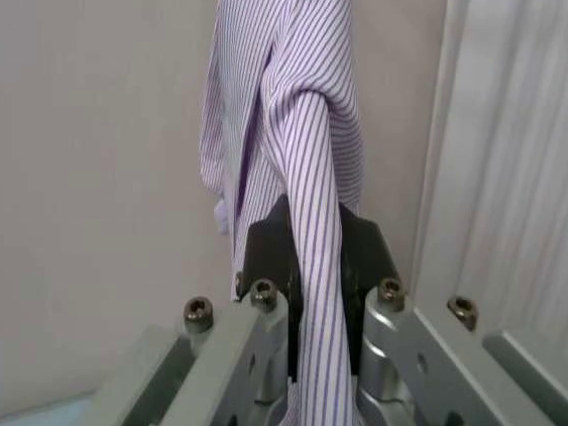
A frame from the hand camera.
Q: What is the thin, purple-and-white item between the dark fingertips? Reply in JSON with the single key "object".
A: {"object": "striped cloth"}
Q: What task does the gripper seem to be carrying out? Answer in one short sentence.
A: The gripper is holding a piece of striped fabric, perhaps to hang or fold it.
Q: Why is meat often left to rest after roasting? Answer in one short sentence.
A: Resting helps the meat keep its juices when it is cut.
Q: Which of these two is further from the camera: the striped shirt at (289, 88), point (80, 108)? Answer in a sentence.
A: Measured from the camera, the farther of the striped shirt at (289, 88) and point (80, 108) is point (80, 108).
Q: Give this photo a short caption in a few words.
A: Gripper pinching striped fabric
